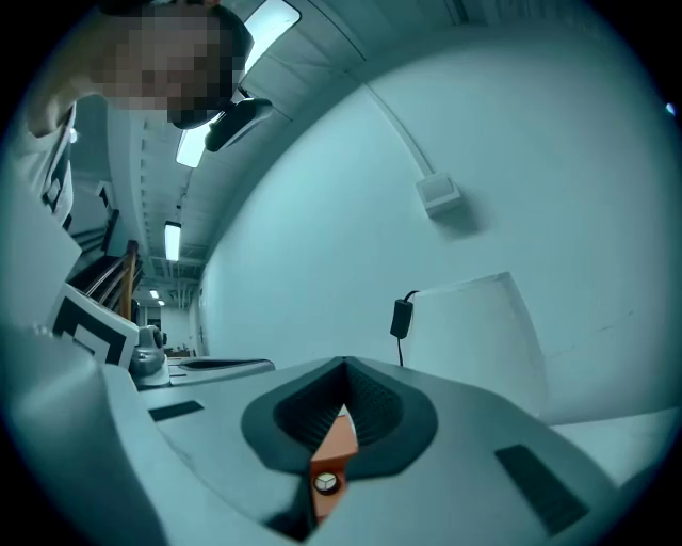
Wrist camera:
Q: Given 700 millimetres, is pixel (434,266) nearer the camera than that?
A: yes
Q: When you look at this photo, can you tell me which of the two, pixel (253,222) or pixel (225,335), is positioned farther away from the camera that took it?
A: pixel (225,335)
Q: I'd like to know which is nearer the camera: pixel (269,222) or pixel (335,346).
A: pixel (335,346)
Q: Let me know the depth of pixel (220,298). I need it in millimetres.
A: ~1443 millimetres
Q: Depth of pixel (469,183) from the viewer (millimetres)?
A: ~294 millimetres
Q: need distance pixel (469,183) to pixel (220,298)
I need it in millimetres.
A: ~2014 millimetres
